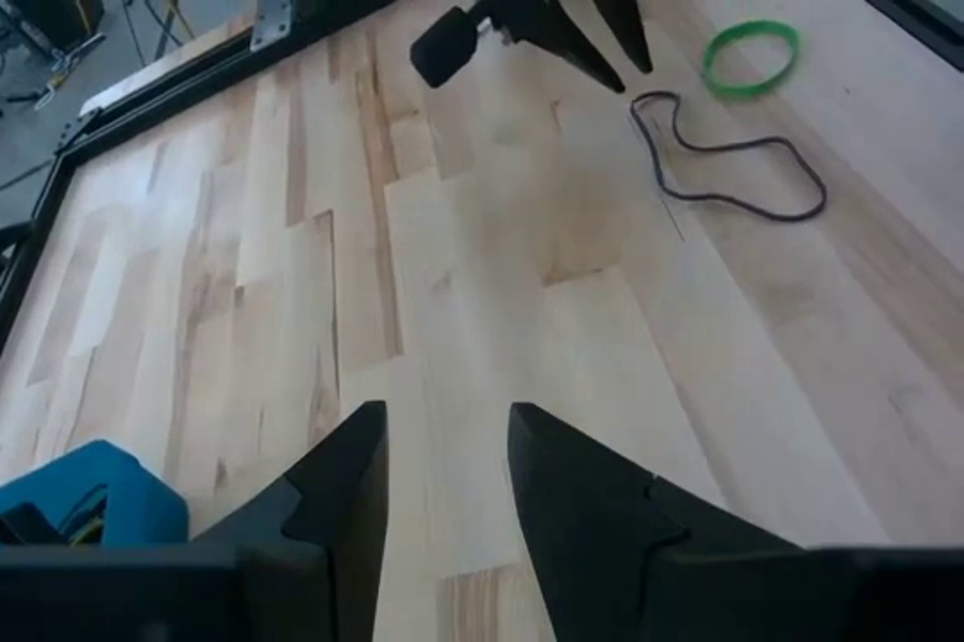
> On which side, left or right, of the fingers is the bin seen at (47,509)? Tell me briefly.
left
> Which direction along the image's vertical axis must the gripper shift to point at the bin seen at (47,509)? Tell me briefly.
Direction: down.
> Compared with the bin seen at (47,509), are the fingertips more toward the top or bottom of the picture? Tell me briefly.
The fingertips are nearer the top of the picture than the bin seen at (47,509).
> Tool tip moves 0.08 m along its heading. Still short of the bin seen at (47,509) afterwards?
yep
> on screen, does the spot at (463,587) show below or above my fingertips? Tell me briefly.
In the image, the spot at (463,587) is below the fingertips.
